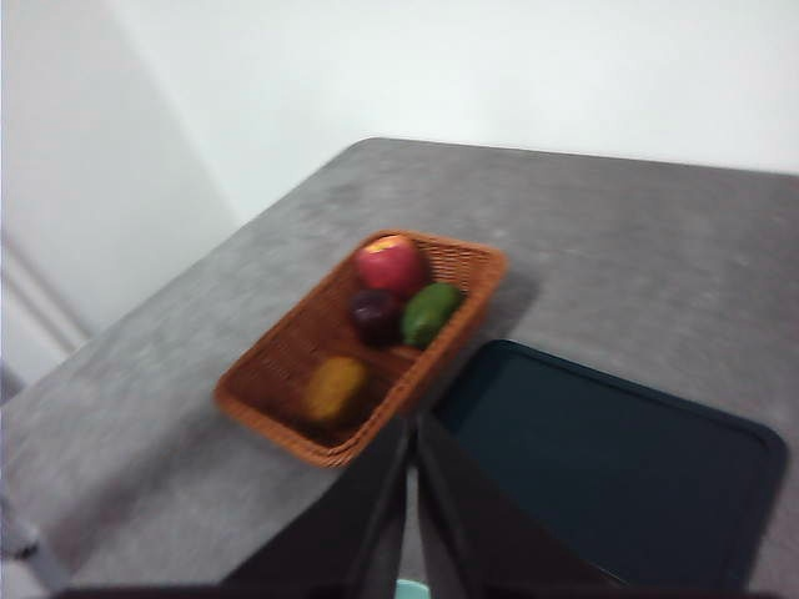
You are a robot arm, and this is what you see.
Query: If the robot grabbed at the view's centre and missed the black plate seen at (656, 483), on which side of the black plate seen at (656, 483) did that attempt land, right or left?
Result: Left
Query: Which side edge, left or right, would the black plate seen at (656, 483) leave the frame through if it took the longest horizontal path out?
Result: Left
